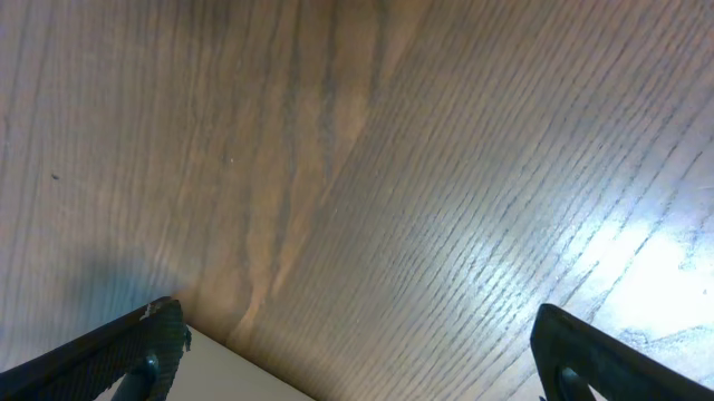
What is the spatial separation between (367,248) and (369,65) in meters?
0.102

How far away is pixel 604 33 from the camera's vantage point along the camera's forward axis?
153mm

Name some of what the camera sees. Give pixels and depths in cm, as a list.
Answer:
- pale strip [223, 373]: 25.3 cm

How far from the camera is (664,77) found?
15.3 cm

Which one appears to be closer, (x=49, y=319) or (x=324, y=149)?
(x=324, y=149)

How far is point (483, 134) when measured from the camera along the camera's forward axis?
17.8 cm

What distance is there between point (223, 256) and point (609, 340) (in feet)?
0.721

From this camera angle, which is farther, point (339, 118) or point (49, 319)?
point (49, 319)

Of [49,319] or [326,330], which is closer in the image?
[326,330]

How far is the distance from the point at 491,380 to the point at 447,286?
0.073m

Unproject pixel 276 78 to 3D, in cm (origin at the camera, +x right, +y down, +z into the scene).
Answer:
(-4.1, -6.4, 19.2)

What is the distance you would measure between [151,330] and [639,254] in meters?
0.215

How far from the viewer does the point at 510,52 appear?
0.536 ft

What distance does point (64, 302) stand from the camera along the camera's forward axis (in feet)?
0.977

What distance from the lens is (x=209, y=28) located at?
0.191m

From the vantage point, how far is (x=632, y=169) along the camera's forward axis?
16.8cm

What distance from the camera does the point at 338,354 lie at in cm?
24.9

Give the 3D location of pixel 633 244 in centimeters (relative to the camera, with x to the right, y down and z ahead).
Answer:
(14.0, 2.3, 18.0)
